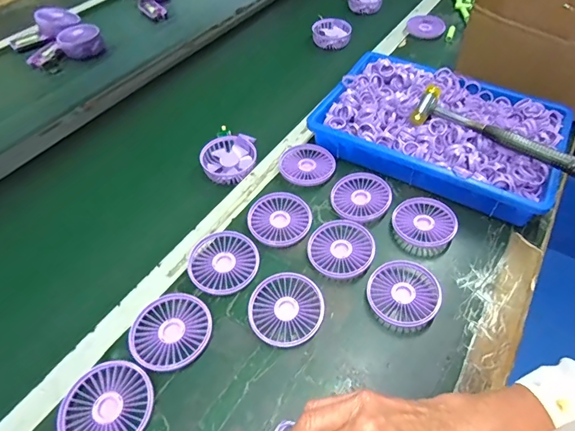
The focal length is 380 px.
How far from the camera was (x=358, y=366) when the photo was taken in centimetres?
42.8

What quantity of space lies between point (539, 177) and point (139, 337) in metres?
0.556

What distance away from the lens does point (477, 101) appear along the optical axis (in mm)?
603

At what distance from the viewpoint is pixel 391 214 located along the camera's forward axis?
0.542 m

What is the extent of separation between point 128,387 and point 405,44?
0.809 meters

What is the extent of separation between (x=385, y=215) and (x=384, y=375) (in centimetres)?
22.2

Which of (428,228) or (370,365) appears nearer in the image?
(370,365)

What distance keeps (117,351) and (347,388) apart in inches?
10.28

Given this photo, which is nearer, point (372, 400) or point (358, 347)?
point (372, 400)

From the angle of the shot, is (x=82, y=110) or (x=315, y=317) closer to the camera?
(x=315, y=317)

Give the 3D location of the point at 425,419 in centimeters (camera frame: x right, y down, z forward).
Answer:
(11.0, 16.2, 29.6)

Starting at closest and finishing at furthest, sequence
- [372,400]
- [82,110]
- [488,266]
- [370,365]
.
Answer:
[372,400] < [370,365] < [488,266] < [82,110]

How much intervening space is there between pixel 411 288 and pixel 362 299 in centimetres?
6.2

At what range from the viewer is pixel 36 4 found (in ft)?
3.648

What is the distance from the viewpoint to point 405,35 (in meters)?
0.832

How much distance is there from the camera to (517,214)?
500mm

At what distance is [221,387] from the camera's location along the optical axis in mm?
426

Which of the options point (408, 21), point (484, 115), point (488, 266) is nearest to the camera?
point (488, 266)

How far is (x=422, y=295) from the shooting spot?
46.2 cm

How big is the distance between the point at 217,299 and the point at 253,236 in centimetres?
9.8

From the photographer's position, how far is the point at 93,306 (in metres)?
0.873

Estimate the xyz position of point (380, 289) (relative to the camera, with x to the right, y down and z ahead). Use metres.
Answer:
(0.118, 0.093, 0.473)

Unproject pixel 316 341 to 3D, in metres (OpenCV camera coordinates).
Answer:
(0.035, 0.146, 0.446)
